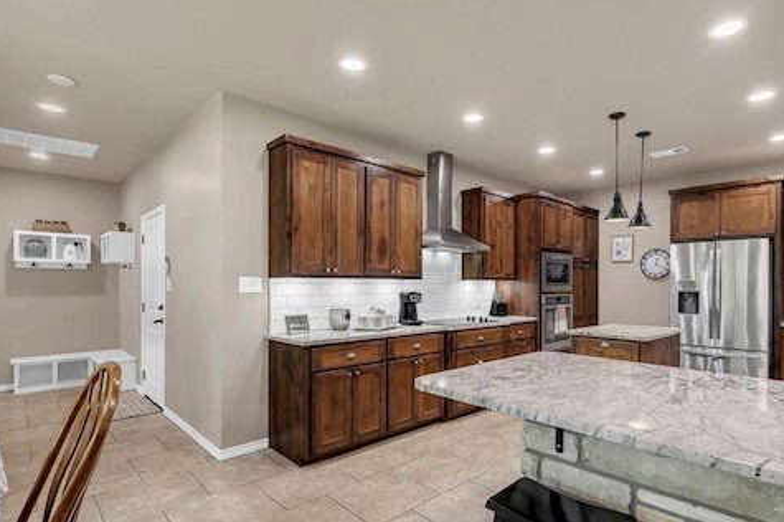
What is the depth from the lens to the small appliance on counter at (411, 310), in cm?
446.5
